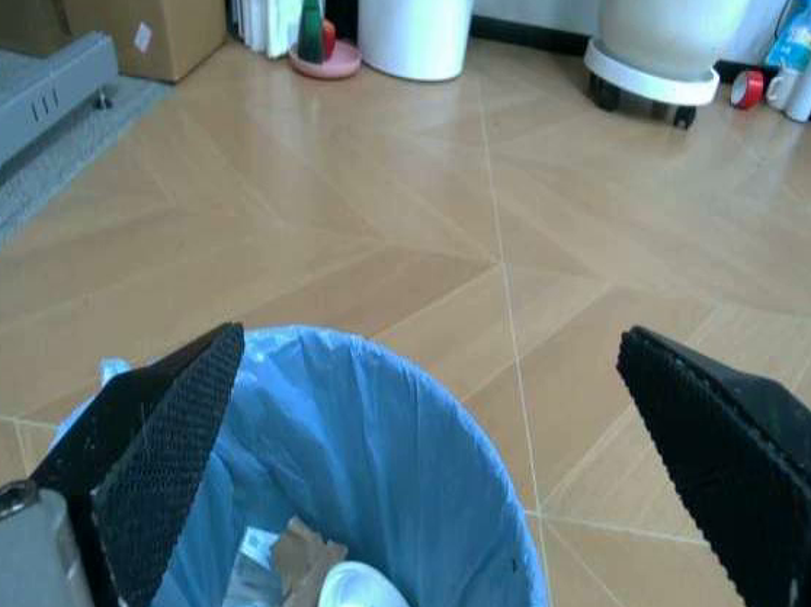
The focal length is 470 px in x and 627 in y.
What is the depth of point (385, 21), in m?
1.356
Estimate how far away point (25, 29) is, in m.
1.148
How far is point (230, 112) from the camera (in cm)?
112.7
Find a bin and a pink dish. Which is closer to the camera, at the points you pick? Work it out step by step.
Bin: at (340, 437), depth ≈ 33.9 cm
Pink dish: at (343, 63), depth ≈ 137.8 cm
Compare the depths: 33.9 < 137.8
Answer: bin
